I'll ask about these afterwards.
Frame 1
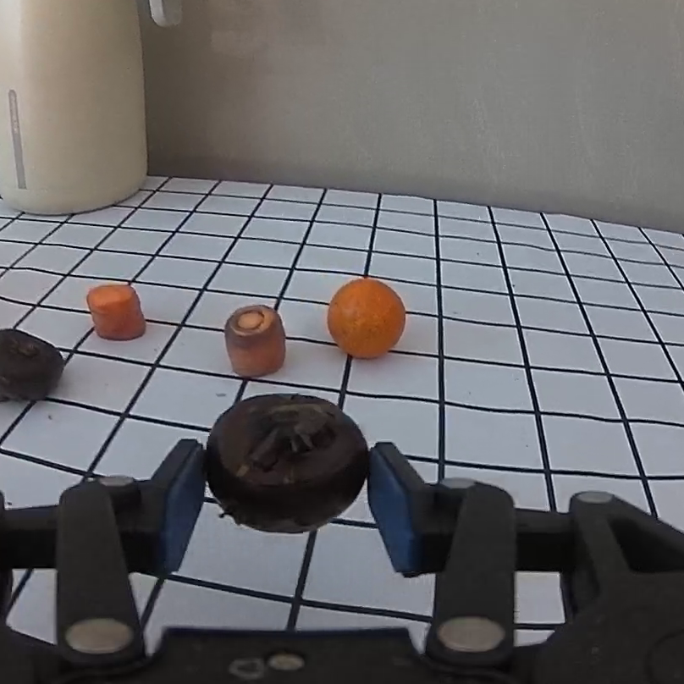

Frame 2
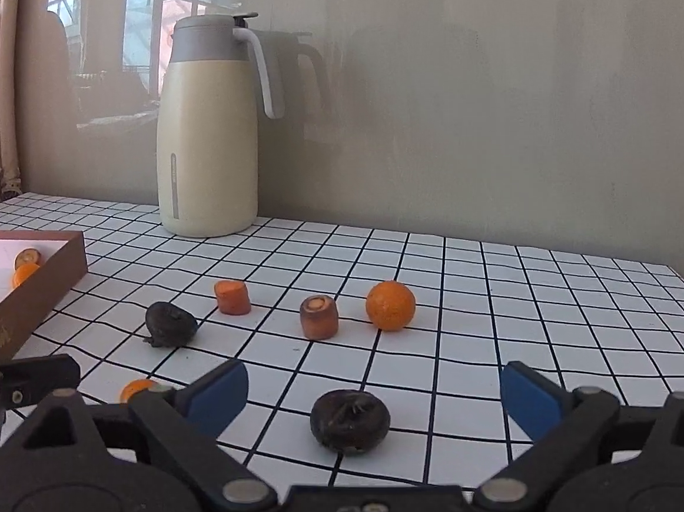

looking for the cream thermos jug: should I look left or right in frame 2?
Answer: left
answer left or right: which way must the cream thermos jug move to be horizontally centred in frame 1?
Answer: right
